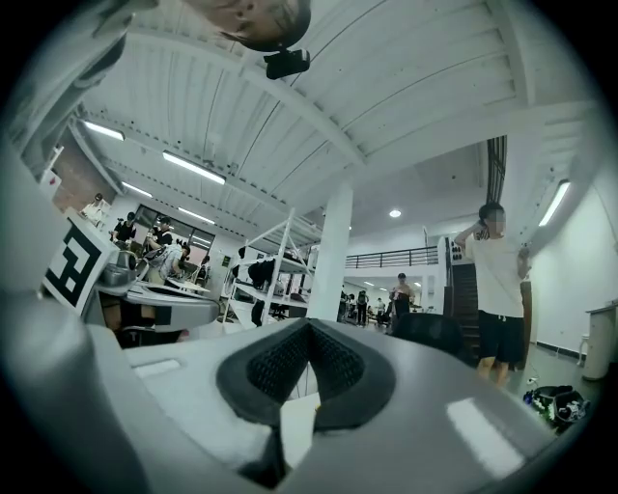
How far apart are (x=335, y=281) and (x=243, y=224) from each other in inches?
157.15

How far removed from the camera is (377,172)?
150.7 cm

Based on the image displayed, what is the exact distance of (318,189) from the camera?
232.9 centimetres

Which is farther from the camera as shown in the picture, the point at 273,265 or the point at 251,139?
the point at 251,139

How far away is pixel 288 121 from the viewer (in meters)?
1.383

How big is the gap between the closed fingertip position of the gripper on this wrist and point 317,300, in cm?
142.4

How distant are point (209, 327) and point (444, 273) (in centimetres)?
484.4

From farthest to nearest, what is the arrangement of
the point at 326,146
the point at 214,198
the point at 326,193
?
the point at 214,198
the point at 326,193
the point at 326,146

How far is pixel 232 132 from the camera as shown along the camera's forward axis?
1.572 meters

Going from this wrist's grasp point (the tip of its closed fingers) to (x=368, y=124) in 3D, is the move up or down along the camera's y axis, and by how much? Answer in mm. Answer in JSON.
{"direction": "up", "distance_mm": 1377}

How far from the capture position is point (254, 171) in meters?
2.287

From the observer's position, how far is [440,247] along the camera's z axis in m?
2.693

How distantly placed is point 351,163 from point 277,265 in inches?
65.67

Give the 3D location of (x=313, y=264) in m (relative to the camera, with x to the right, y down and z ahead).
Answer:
(0.052, 0.223, 1.798)

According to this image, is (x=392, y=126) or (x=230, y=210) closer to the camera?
(x=392, y=126)

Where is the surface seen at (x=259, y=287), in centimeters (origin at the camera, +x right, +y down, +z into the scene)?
(-54.4, 44.0, 152.3)

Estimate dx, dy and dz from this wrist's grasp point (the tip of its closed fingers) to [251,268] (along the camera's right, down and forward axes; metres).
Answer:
(-0.720, 0.223, 1.660)

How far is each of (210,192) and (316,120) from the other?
3140 millimetres

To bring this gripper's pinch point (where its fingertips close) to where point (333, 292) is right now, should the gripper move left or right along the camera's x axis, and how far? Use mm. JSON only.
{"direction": "right", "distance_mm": 264}

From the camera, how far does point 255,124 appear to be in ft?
4.772

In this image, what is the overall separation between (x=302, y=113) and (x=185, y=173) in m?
2.948

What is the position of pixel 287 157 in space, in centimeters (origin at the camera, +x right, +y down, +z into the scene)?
(-31.8, -129.8, 192.6)

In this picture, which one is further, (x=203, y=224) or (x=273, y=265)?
(x=203, y=224)

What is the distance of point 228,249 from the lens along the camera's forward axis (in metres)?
5.028

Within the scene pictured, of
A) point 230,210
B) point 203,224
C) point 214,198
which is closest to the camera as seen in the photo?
point 214,198

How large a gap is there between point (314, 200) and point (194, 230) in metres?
4.674

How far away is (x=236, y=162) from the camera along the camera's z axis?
6.957 ft
